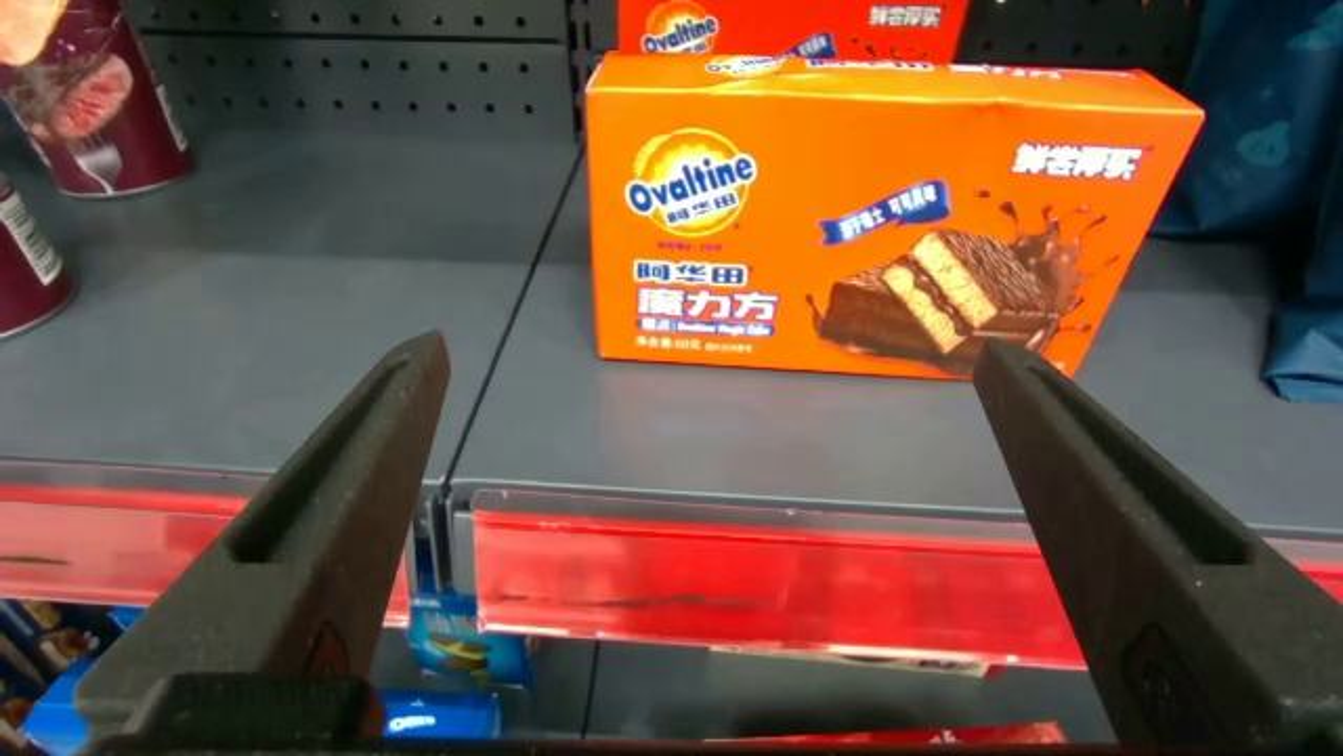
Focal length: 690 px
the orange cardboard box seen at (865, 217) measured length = 0.19 metres
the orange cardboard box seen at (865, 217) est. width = 0.11 metres
